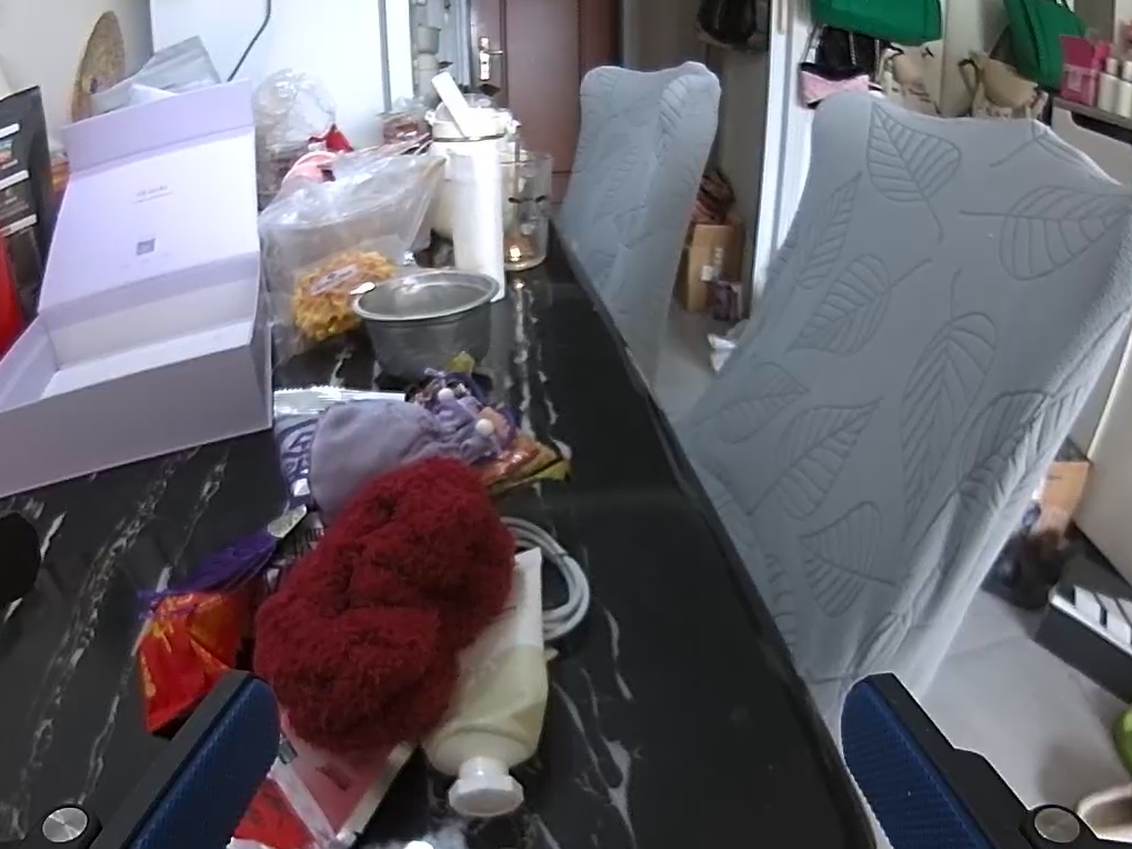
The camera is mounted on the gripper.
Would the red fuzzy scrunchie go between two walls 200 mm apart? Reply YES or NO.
YES
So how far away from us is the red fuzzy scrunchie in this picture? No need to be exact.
Looks like 193 mm.
